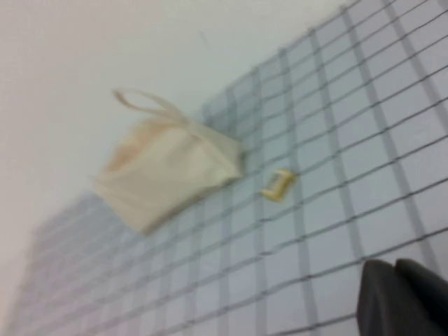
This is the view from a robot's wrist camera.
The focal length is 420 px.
Next: overall length of the eraser. Give it in millimeters. Return JSON.
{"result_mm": 38}
Depth of the eraser from the viewer, in millimeters? Return JSON.
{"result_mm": 442}
Need depth of the case from the camera. Give it in millimeters. Return JSON.
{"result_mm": 487}
